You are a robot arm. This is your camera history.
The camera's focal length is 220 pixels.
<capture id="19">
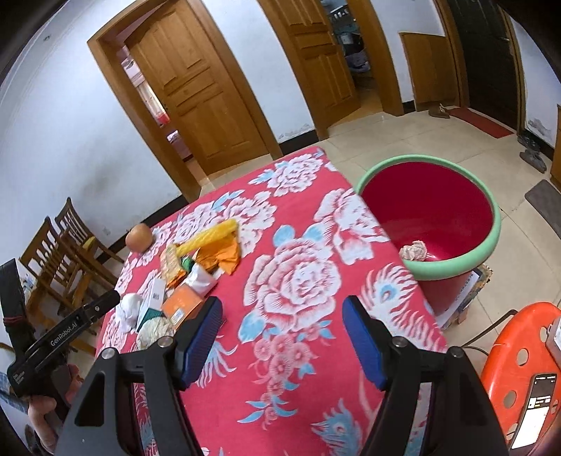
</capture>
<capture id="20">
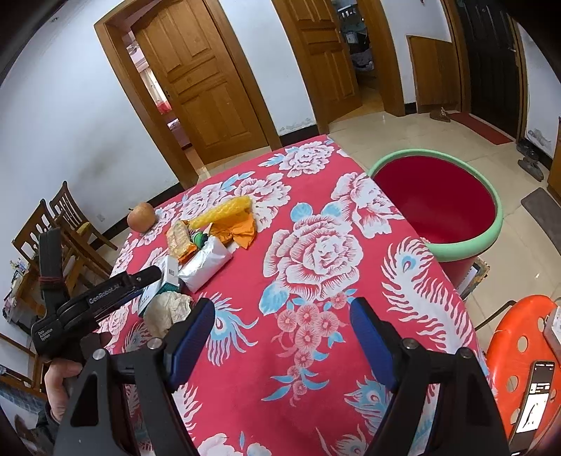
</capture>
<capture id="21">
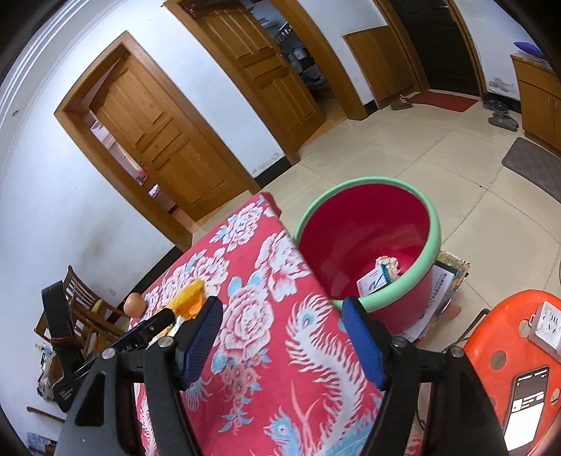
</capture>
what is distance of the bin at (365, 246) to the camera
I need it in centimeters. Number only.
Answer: 47.0
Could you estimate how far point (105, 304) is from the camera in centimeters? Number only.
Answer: 153.6
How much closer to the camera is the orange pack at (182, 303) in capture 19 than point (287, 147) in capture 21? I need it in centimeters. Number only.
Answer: 159.2
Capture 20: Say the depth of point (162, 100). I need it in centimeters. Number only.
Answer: 216.7
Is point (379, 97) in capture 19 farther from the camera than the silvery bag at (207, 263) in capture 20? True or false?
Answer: True
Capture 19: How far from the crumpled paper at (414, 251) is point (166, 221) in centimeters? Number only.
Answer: 61.3
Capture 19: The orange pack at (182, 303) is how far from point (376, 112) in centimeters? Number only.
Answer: 250.0
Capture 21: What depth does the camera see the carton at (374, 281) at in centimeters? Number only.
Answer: 45.4
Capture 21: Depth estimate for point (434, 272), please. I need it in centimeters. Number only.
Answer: 40.0
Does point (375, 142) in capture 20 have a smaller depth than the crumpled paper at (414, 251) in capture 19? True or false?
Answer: False
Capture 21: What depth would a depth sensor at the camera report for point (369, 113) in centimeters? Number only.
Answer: 179.4
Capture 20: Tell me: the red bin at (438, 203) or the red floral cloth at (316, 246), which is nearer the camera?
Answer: red floral cloth
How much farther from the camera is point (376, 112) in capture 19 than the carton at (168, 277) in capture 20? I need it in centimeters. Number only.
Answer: 163.3
